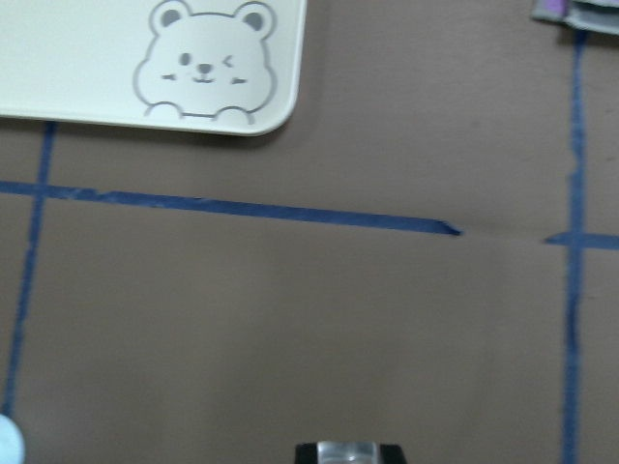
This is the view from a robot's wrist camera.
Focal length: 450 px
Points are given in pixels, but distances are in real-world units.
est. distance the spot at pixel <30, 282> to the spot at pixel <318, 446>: 29.6 cm.
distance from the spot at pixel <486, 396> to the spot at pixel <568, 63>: 23.8 cm.
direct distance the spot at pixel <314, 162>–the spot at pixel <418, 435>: 20.2 cm.
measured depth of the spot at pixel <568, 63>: 31.5 cm.
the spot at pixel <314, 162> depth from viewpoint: 32.9 cm.
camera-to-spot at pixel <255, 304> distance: 32.3 cm.
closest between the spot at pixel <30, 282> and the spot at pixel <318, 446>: The spot at pixel <318, 446>.
